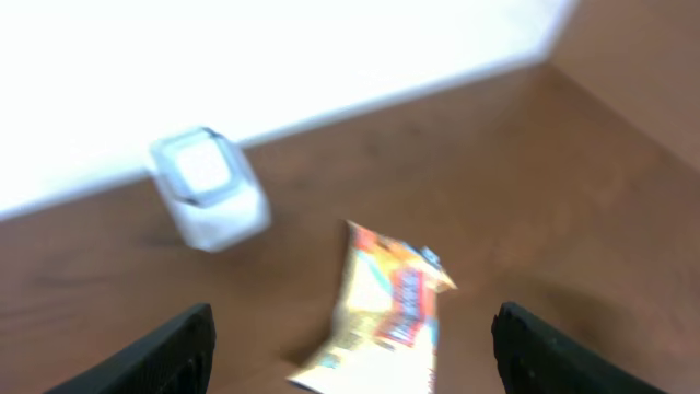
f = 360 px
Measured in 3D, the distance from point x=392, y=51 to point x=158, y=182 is 39 cm.
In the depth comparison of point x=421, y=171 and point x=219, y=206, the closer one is point x=219, y=206.
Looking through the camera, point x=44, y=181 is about 40 cm away.
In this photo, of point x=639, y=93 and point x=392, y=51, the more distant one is point x=639, y=93.
